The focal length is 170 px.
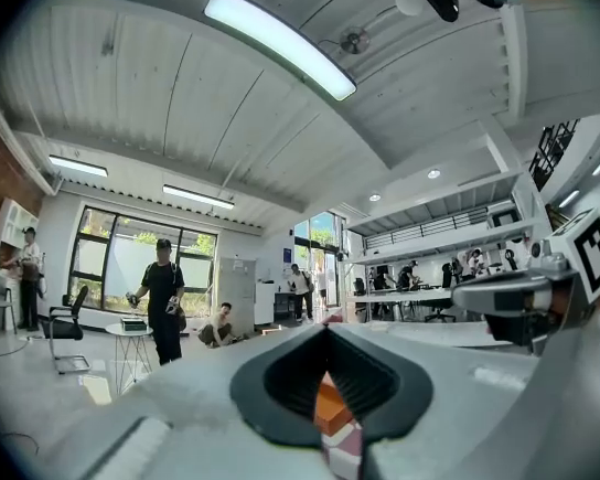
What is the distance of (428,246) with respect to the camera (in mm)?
1170

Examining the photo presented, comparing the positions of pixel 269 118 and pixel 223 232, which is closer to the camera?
pixel 269 118

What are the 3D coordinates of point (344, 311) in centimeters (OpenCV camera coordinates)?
(47.2, 78.5, 167.7)

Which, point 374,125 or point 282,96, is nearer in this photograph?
point 282,96

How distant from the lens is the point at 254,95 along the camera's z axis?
1.299 meters

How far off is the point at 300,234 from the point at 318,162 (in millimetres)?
3855

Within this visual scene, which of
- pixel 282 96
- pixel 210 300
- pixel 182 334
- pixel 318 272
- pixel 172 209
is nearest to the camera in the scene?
pixel 282 96

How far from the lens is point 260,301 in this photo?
3923 millimetres

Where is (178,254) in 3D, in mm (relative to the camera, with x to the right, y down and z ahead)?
(-2961, 345, 3636)

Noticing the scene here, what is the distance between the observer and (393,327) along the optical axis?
1.538m

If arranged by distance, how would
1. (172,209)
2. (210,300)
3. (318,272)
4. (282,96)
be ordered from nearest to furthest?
(282,96)
(172,209)
(210,300)
(318,272)

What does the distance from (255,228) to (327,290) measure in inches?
139.97

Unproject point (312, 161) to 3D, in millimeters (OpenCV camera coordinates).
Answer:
(163, -1118, 2226)

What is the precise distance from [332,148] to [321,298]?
17.105 ft

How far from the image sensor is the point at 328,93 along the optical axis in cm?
126.1

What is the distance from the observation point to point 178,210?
3.492 meters

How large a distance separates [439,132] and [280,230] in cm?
368.3

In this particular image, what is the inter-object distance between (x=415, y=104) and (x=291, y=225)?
3220 mm

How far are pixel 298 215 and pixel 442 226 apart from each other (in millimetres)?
5953

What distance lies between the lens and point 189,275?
372.4 centimetres

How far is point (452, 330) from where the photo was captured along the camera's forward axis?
1.030 meters

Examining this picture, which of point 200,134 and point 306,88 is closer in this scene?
point 306,88

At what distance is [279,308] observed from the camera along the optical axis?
14.925ft
